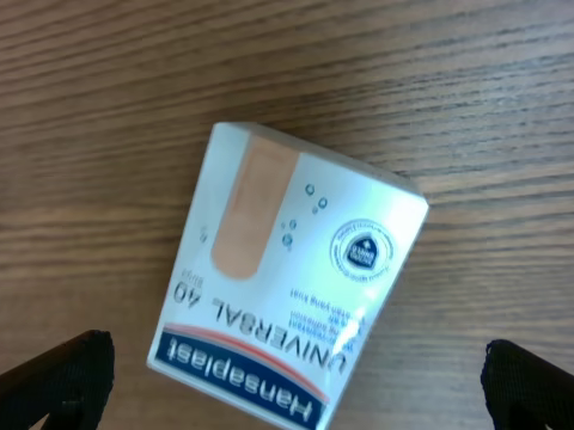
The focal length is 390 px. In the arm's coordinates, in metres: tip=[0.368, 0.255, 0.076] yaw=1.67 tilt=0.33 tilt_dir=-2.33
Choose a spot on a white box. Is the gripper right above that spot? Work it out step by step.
White box: at (304, 221)
Spot straight below the gripper: (323, 280)
Gap right in the picture ≈ -0.008 m
Gap up in the picture ≈ 0.022 m
Picture right, in the arm's axes = (cos(yaw), sin(yaw)) = (cos(1.67), sin(1.67)) = (-0.099, 0.995)
Picture up, in the arm's axes = (-sin(yaw), cos(yaw)) = (-0.995, -0.099)
Move = gap right * picture right + gap up * picture up = -0.008 * (-0.099, 0.995) + 0.022 * (-0.995, -0.099) = (-0.021, -0.010) m
Target = tip + move = (0.368, 0.255) + (-0.021, -0.010) = (0.347, 0.245) m
Length of the move = sqrt((-0.021)^2 + (-0.010)^2) = 0.023 m
Lined up (within 0.02 m)? 0.023 >= 0.02, so no
